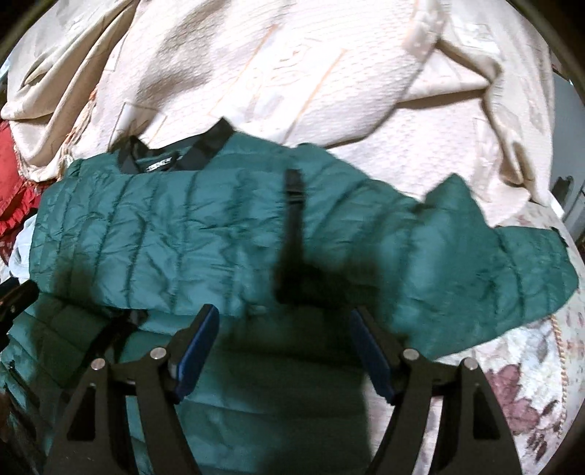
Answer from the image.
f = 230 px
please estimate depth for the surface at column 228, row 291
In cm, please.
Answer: 17.9 cm, roughly.
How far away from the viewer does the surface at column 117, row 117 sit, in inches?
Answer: Roughly 8.4 in.
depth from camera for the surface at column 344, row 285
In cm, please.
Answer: About 16.2 cm from the camera.
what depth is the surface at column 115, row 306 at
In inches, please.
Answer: Depth: 6.6 in.
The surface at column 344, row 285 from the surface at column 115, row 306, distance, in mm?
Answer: About 209 mm apart.
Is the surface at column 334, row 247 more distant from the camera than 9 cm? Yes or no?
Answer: yes
